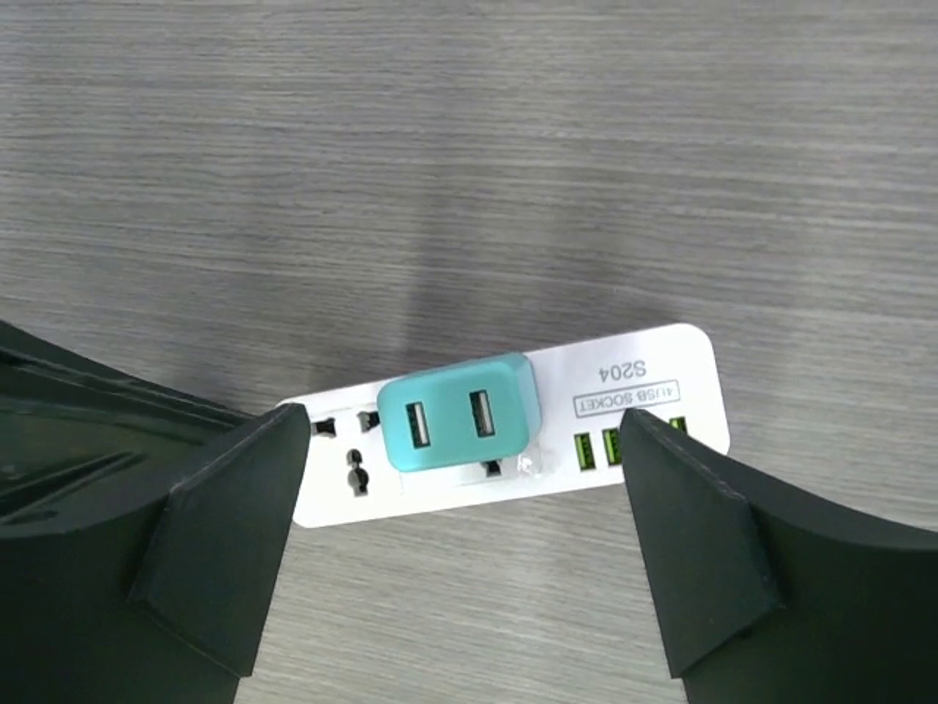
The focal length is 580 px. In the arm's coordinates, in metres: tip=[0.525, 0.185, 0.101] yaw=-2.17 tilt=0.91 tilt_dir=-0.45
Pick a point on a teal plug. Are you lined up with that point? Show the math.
Teal plug: at (458, 414)
Going straight down, the gripper lands at: (468, 417)
Error right in the image ≈ -0.003 m
Error up in the image ≈ 0.001 m
Image right, in the arm's axes = (cos(yaw), sin(yaw)) = (cos(-2.17), sin(-2.17)) = (-0.564, -0.826)
Image up, in the arm's axes = (-sin(yaw), cos(yaw)) = (0.826, -0.564)
Move = error right × image right + error up × image up = -0.003 × (-0.564, -0.826) + 0.001 × (0.826, -0.564) = (0.003, 0.002) m
New position = tip + move = (0.525, 0.185) + (0.003, 0.002) = (0.528, 0.187) m
Length of the move = √(0.003² + 0.002²) = 0.004 m
Lined up (within 0.02 m)? 0.004 < 0.02, so yes
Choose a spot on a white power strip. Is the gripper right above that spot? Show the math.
White power strip: at (630, 389)
Going straight down, the gripper lands at: (468, 417)
Error right in the image ≈ 0.047 m
Error up in the image ≈ 0.006 m
Image right, in the arm's axes = (cos(yaw), sin(yaw)) = (cos(-2.17), sin(-2.17)) = (-0.564, -0.826)
Image up, in the arm's axes = (-sin(yaw), cos(yaw)) = (0.826, -0.564)
Move = error right × image right + error up × image up = 0.047 × (-0.564, -0.826) + 0.006 × (0.826, -0.564) = (-0.022, -0.042) m
New position = tip + move = (0.525, 0.185) + (-0.022, -0.042) = (0.503, 0.143) m
Length of the move = √((-0.022)² + (-0.042)²) = 0.047 m
Lined up (within 0.02 m)? 0.047 ≥ 0.02, so no
